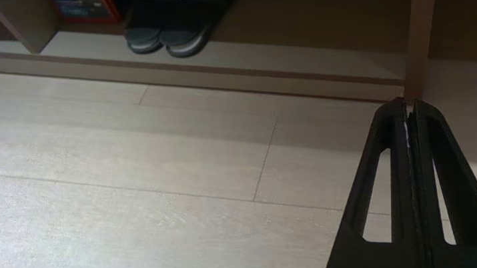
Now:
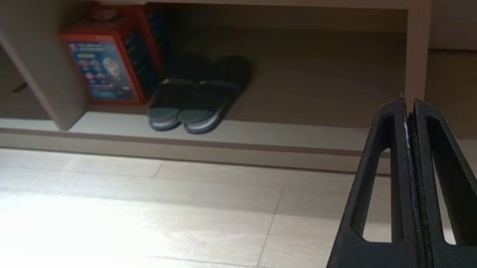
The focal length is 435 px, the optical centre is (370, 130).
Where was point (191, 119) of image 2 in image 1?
[173, 41]
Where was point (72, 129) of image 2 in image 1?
[44, 52]
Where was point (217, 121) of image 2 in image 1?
[202, 42]
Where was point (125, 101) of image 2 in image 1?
[99, 20]
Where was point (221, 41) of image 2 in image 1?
out of view
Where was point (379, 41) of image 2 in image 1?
out of view
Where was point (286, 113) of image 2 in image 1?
[278, 33]
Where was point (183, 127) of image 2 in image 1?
[165, 49]
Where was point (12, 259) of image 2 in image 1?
out of view
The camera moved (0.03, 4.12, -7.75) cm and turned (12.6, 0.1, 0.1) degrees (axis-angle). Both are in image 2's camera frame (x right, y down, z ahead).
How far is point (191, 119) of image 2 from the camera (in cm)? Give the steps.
In image 1: (173, 41)
Lens distortion: small
Corrected for the turn = (173, 41) rotated by (-12.6, -0.1, -0.1) degrees = (176, 138)
Parallax in y = 138 - 119 = 19 px
Pixels from centre = 138 - 130 = 8 px
Depth = (focal length * move down - pixels from centre * move ahead) / parallax = (435 * 4.12 - 8 * (-7.75)) / 19 = (1792.2 - (-62)) / 19 = 1854.2 / 19 = 97.6 cm
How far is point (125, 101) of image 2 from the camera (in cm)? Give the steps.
In image 1: (99, 20)
Lens distortion: small
Corrected for the turn = (99, 20) rotated by (-12.6, -0.1, -0.1) degrees = (106, 118)
Parallax in x = 106 - 125 = -19 px
Pixels from centre = 106 - 370 = -264 px
Depth = (focal length * move right - pixels from centre * move ahead) / parallax = (435 * 0.03 - (-264) * (-7.75)) / (-19) = (13.05 - 2046) / (-19) = -2032.95 / (-19) = 107.0 cm
